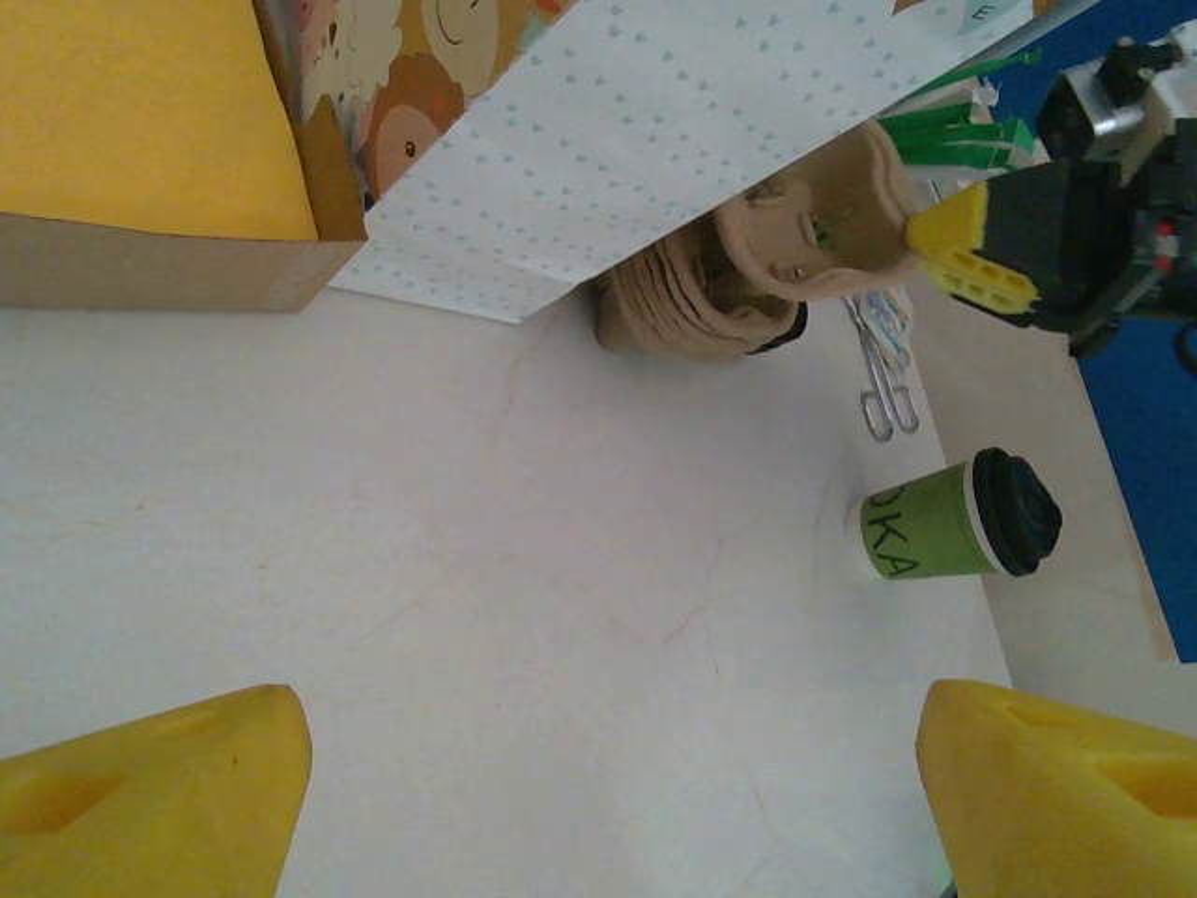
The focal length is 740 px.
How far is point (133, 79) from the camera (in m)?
0.250
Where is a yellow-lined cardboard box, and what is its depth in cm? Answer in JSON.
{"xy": [133, 115], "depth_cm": 24.6}
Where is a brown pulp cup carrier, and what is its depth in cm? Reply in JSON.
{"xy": [754, 277], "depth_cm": 33.0}
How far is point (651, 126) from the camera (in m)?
0.239
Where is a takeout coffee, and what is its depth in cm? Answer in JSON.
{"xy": [954, 521], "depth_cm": 48.3}
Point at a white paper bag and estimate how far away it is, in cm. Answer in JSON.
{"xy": [657, 133], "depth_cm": 24.4}
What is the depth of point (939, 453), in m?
0.738
